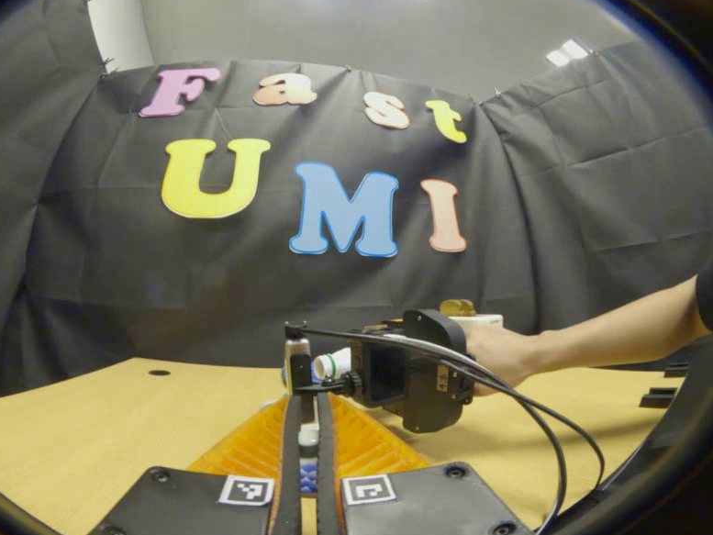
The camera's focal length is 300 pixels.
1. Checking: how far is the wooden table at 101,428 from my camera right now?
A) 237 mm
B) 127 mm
A) 237 mm
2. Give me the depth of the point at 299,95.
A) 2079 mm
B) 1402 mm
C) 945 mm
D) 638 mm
C) 945 mm
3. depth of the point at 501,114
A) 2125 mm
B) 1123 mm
B) 1123 mm
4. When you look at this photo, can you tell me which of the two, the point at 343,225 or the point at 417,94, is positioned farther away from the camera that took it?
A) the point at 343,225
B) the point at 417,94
B) the point at 417,94
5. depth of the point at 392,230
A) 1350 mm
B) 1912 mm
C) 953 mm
C) 953 mm
